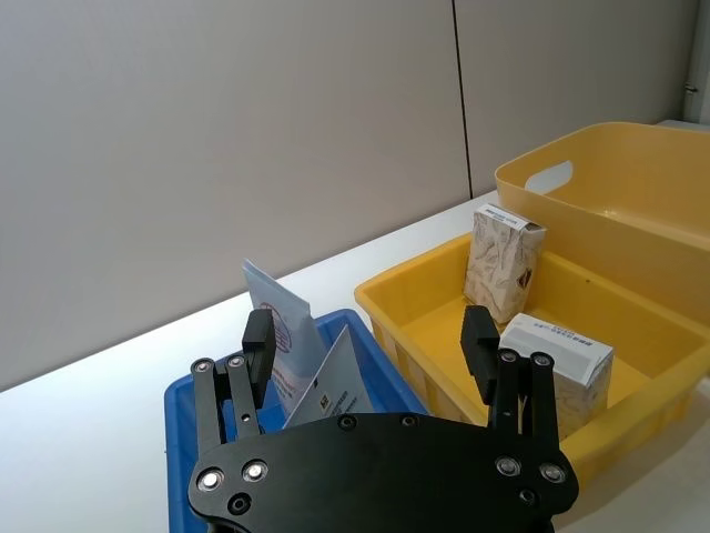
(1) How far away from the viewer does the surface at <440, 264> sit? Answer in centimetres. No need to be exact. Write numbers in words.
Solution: Forty-five centimetres.
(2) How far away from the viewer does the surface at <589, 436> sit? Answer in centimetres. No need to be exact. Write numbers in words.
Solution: Twenty-five centimetres.
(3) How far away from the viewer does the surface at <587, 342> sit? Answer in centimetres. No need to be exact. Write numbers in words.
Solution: Twenty-nine centimetres.
